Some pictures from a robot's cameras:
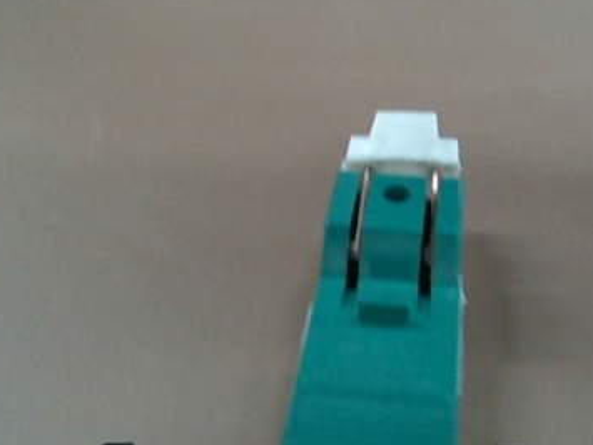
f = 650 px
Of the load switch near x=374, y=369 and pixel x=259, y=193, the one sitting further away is pixel x=259, y=193.
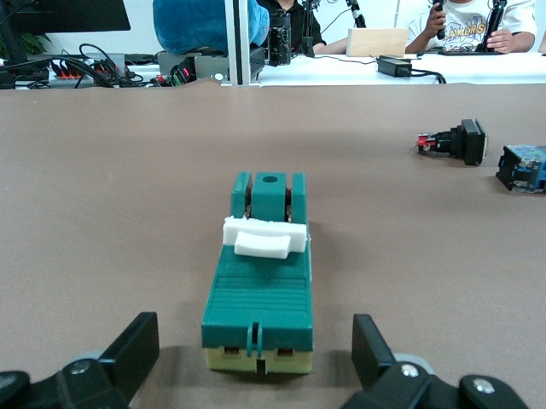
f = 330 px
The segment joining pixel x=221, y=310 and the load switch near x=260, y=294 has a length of 2cm.
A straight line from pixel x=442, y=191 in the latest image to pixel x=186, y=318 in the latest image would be 23cm long.
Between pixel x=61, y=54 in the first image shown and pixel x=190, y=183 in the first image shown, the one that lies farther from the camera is pixel x=61, y=54 in the first image shown.
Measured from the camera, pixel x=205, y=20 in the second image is 77cm away.
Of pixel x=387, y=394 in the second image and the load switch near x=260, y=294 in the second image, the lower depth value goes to pixel x=387, y=394 in the second image.
